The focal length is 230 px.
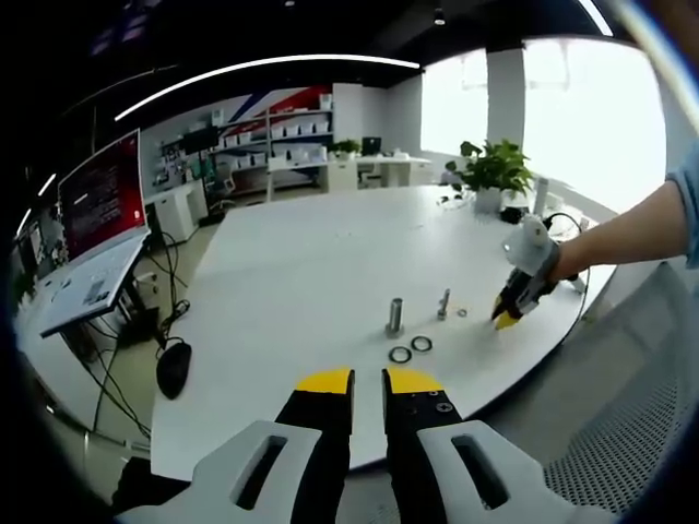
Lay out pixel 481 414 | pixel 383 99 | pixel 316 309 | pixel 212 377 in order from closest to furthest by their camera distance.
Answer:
1. pixel 481 414
2. pixel 212 377
3. pixel 316 309
4. pixel 383 99

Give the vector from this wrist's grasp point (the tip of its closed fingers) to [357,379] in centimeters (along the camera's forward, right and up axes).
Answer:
(16.9, -0.7, -10.8)

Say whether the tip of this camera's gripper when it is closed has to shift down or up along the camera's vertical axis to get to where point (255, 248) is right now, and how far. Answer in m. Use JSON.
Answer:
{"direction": "up", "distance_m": 0.102}

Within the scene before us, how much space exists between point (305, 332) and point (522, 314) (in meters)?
0.37

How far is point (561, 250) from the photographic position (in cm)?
24.8

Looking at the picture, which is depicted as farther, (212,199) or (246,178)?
(246,178)

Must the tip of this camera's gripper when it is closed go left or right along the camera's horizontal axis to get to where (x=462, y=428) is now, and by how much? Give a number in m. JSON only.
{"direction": "right", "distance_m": 0.034}

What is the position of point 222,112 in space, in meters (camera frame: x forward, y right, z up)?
(3.809, -3.384, 3.622)

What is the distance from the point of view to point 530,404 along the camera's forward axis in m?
0.22

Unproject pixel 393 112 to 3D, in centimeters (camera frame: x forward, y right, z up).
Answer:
(461.0, 69.7, 362.8)

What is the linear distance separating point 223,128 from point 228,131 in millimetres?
195

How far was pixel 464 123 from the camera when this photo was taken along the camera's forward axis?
2.79m

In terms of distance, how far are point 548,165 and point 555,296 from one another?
7.494 ft

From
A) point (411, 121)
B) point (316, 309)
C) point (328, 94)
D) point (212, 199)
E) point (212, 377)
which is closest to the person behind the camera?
point (212, 377)

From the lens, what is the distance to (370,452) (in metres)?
0.20

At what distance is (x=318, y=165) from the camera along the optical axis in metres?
2.88

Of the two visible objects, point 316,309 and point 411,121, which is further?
point 411,121

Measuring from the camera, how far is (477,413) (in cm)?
23.4

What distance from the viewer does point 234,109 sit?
3976mm

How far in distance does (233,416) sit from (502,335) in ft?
1.47

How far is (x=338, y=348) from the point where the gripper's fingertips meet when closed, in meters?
0.23

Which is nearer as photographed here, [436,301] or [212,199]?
[436,301]

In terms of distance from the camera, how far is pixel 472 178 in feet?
2.89

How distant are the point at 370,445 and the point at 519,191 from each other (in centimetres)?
111.2

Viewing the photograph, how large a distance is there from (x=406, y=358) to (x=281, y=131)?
565.4 cm

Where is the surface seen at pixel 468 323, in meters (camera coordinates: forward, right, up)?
(0.377, 0.187, -0.105)

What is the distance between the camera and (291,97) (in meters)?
4.29
